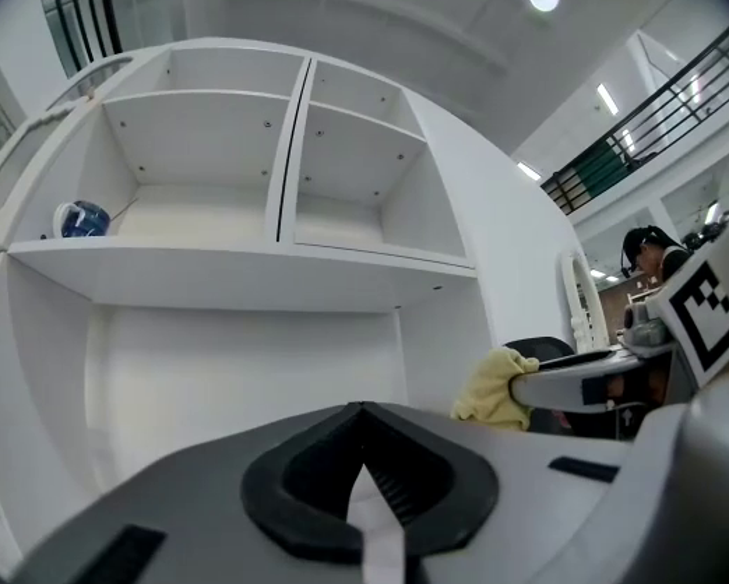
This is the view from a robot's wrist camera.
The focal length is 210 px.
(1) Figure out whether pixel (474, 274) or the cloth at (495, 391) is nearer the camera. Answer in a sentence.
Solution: For the cloth at (495, 391) versus pixel (474, 274), closer to the camera is the cloth at (495, 391).
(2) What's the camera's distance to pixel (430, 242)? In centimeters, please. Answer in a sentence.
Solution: The depth of pixel (430, 242) is 38.8 cm.
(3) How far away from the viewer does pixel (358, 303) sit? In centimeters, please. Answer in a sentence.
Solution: Relative to the camera, pixel (358, 303) sits at a depth of 40.7 cm.
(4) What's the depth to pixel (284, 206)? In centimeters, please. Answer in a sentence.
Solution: Pixel (284, 206) lies at roughly 21.6 cm from the camera.
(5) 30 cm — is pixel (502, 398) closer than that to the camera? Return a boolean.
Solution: True
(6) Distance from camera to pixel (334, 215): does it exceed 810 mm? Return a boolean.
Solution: False
